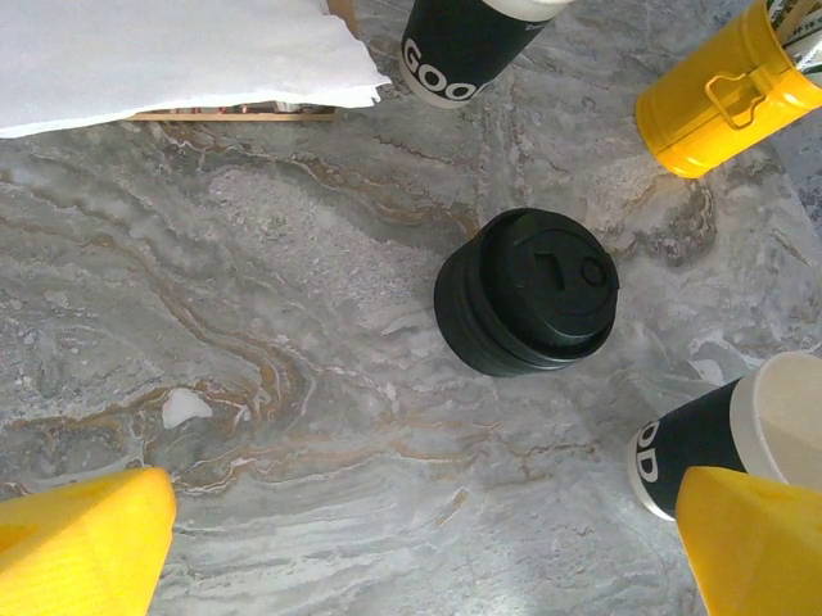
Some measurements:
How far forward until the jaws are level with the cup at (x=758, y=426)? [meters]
That'd be 0.12 meters.

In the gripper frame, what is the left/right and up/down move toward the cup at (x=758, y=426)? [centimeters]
It's 15 centimeters to the right and 8 centimeters down.

